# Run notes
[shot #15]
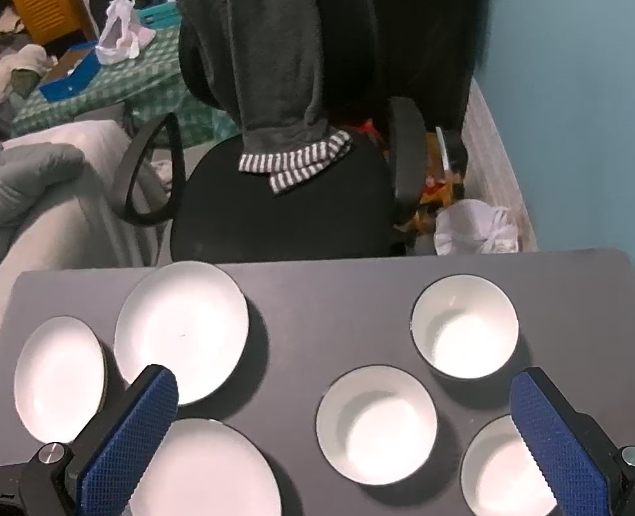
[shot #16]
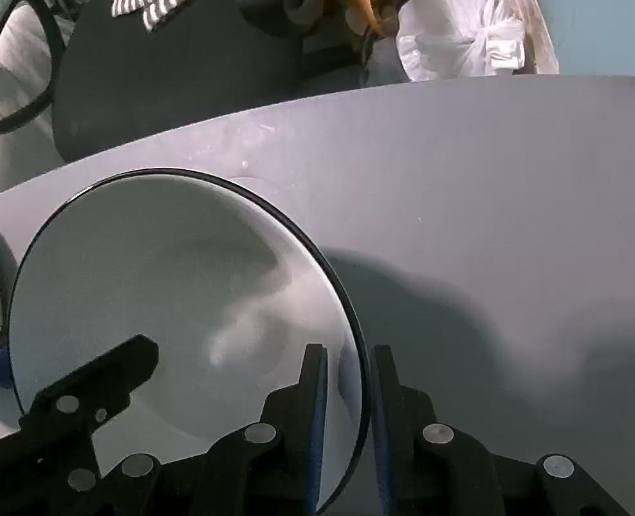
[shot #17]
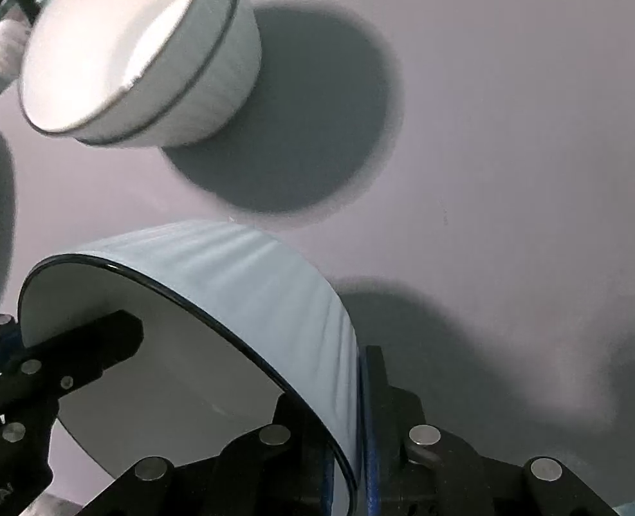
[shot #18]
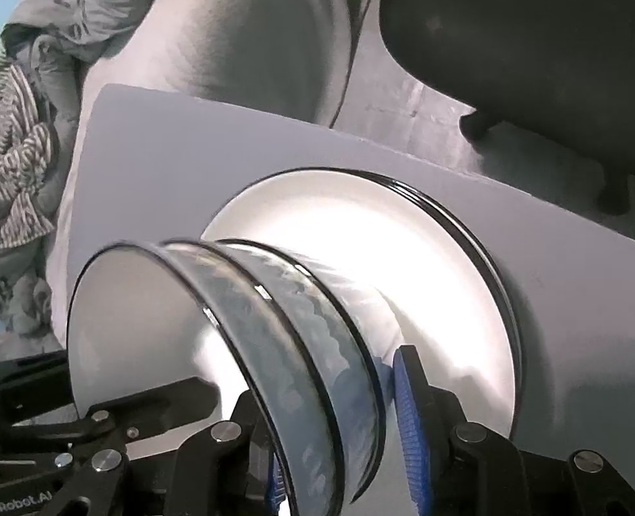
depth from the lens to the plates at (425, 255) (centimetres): 13.7
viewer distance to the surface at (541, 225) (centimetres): 15.1
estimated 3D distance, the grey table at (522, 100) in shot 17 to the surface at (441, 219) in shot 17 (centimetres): 7.3
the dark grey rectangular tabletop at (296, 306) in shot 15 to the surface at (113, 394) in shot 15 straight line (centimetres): 25.6
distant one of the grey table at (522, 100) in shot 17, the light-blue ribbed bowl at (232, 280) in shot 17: grey table
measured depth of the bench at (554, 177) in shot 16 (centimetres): 14.9
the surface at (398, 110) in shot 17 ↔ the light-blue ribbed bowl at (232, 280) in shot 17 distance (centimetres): 13.4
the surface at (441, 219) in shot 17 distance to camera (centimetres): 17.7
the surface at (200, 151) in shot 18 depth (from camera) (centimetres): 26.3
